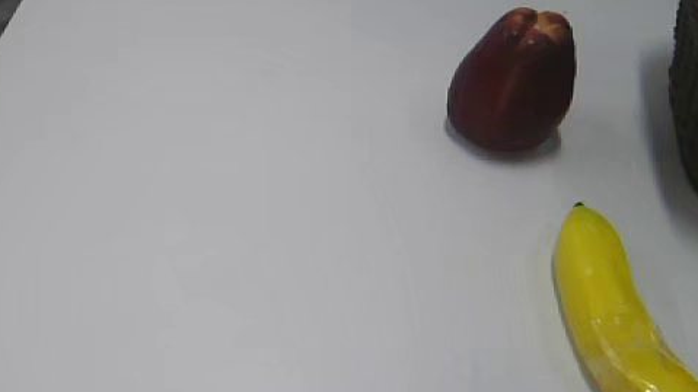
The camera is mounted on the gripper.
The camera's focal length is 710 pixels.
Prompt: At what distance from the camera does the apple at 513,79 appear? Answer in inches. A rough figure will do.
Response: I'd say 15 inches.

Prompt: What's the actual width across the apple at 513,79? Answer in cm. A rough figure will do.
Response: Just about 6 centimeters.

